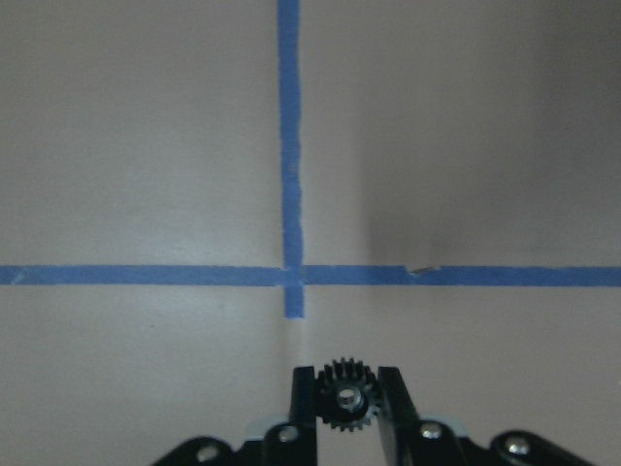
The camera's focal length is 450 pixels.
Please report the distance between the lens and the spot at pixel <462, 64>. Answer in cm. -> Around 18.3 centimetres.
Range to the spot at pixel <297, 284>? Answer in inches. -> Around 7.9 inches.
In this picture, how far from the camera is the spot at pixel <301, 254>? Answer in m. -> Around 0.200 metres.
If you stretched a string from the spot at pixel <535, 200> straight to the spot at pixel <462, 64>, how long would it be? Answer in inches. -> Around 2.6 inches.
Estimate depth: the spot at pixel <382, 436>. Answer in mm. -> Around 147 millimetres.
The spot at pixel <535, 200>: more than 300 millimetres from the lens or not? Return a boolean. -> False
